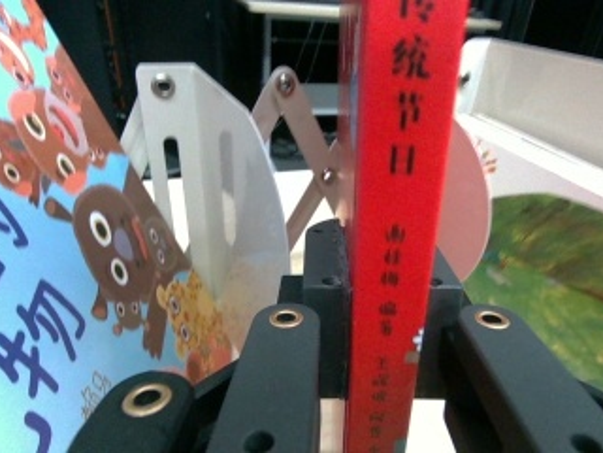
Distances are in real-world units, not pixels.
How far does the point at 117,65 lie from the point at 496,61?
166.6 cm

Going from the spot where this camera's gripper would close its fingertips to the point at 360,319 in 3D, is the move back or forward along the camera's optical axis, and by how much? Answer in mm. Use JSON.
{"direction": "back", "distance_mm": 47}

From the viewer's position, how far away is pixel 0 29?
12.6 centimetres

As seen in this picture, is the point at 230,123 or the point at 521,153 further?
the point at 521,153

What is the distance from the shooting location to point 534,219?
19.1 centimetres

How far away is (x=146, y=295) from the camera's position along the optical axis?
160 mm

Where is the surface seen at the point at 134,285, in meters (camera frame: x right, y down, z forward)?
(-0.061, 0.022, 0.153)

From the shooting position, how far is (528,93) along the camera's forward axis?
21.0cm

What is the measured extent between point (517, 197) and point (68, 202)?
193 mm

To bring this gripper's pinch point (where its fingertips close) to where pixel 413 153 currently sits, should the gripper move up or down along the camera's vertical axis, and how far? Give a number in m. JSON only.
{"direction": "up", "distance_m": 0.017}

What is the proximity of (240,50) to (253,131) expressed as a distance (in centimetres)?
199.1

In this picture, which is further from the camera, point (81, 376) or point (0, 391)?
point (81, 376)

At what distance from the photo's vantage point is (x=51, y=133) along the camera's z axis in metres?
0.133

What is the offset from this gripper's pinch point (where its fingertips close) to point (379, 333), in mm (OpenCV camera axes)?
(-4, 10, -46)

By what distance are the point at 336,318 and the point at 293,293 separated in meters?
0.016

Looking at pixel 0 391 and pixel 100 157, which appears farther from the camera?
pixel 100 157

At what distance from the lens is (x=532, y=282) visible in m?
0.199

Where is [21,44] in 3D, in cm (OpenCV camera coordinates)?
(-8.7, -5.7, 13.3)

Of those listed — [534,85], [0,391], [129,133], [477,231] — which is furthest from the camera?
[534,85]

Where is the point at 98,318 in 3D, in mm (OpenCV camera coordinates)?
(-60, 27, 126)

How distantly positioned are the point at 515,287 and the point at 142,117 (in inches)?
7.94

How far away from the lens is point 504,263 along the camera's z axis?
0.214m

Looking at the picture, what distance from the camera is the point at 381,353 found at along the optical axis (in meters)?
0.068

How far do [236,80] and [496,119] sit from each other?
1.941 metres

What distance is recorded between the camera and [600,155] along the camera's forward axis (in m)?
0.177

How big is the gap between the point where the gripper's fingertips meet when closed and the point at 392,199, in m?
0.057

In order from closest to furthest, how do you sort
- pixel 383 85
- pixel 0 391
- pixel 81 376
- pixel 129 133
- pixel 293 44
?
1. pixel 383 85
2. pixel 0 391
3. pixel 81 376
4. pixel 129 133
5. pixel 293 44
